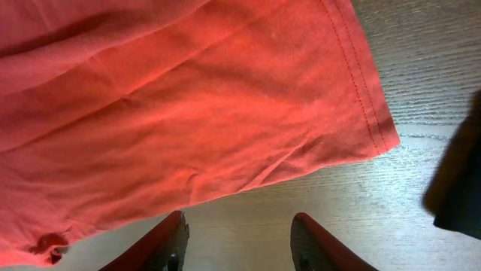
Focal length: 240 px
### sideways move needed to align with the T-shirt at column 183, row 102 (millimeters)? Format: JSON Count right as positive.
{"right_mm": -44}

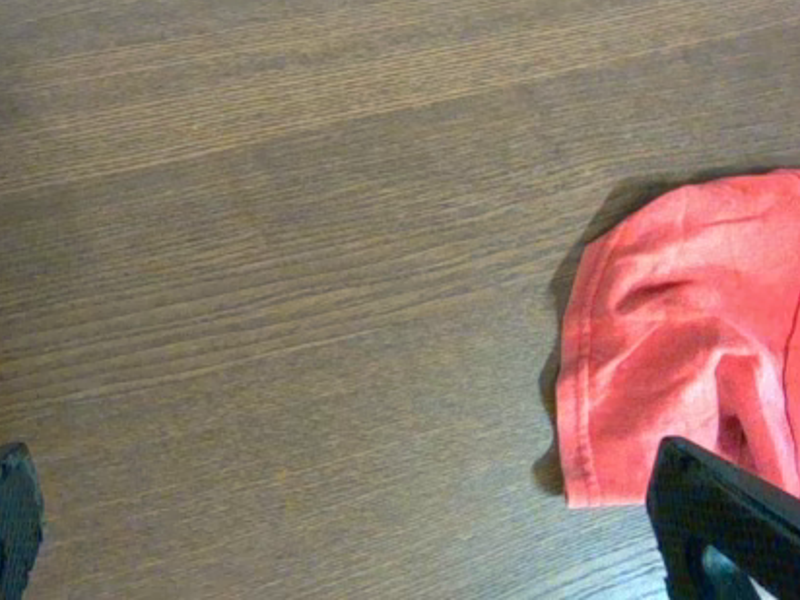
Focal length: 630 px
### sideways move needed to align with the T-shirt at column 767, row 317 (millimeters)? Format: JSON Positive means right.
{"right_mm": 212}

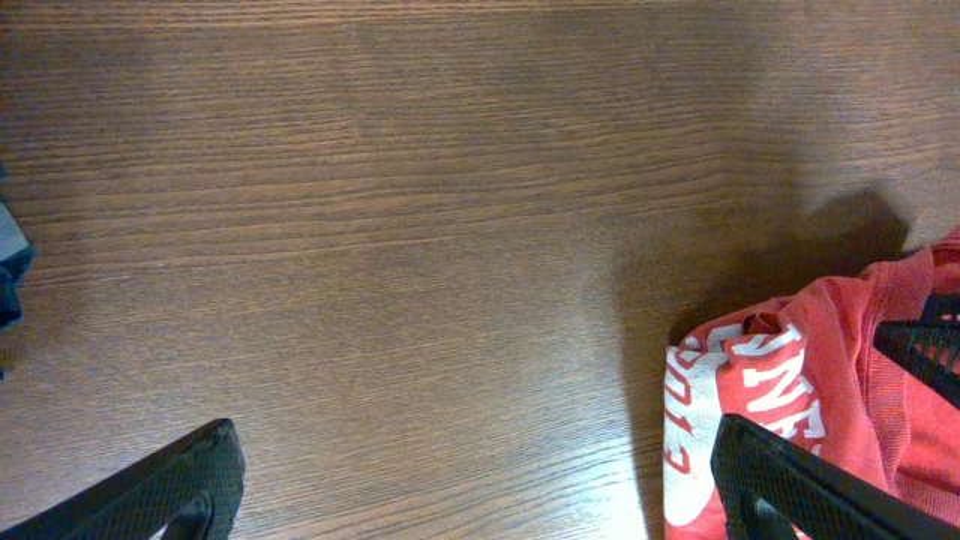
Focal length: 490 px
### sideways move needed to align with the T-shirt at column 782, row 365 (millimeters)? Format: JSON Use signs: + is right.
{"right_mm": 144}

